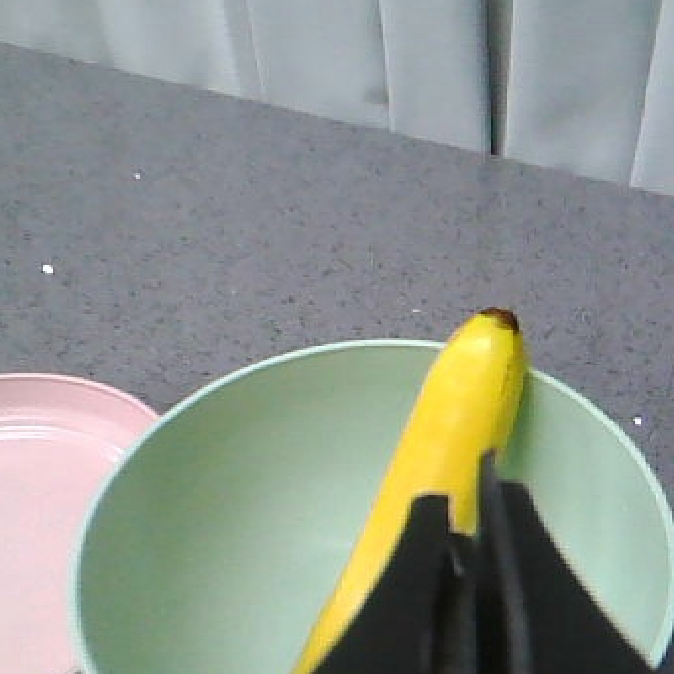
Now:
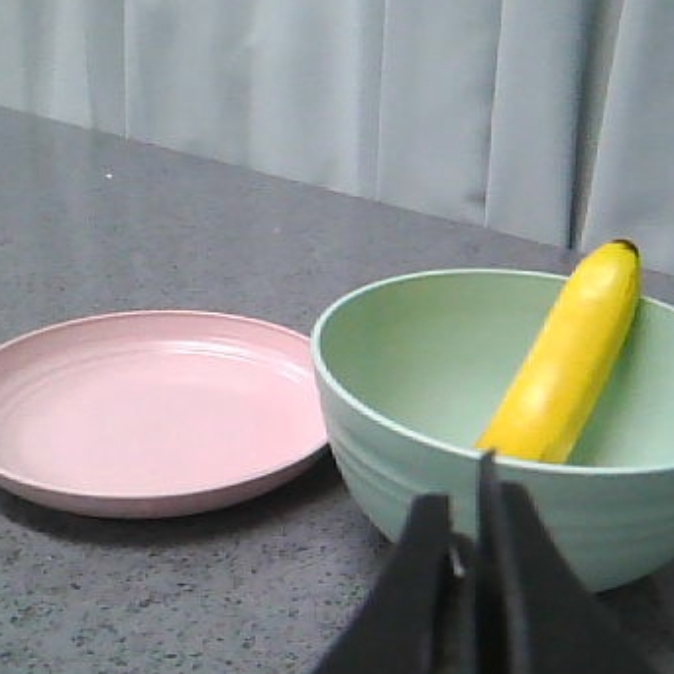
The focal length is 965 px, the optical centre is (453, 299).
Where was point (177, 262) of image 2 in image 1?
[11, 251]
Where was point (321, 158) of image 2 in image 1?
[191, 52]
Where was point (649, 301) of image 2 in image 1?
[536, 376]
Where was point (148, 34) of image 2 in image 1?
out of view
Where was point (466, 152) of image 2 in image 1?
[357, 42]
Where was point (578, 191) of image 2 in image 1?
[496, 82]
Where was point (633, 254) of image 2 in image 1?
[512, 330]
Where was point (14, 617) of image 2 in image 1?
out of view
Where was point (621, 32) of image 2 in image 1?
out of view
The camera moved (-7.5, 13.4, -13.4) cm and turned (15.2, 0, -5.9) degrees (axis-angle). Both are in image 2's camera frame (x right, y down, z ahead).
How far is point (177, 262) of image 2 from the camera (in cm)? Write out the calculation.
Match in image 1: (11, 251)
Lens distortion: small
Without the rotation = (11, 251) rotated by (-15.2, 0, 5.9) degrees = (-2, 463)
Shift in y = 463 - 262 = 201 px
Pixels from centre = 463 - 299 = 164 px
Depth = (focal length * move down - pixels from centre * move ahead) / shift = (965 * 13.4 - 164 * (-13.4)) / 201 = (12931 - (-2197.6)) / 201 = 15128.6 / 201 = 75.3 cm
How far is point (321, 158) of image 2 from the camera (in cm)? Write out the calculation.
Match in image 1: (191, 52)
Lens distortion: small
Without the rotation = (191, 52) rotated by (-15.2, 0, 5.9) degrees = (213, 288)
Shift in y = 288 - 158 = 130 px
Pixels from centre = 288 - 299 = -11 px
Depth = (focal length * move down - pixels from centre * move ahead) / shift = (965 * 13.4 - (-11) * (-13.4)) / 130 = (12931 - 147.4) / 130 = 12783.6 / 130 = 98.3 cm
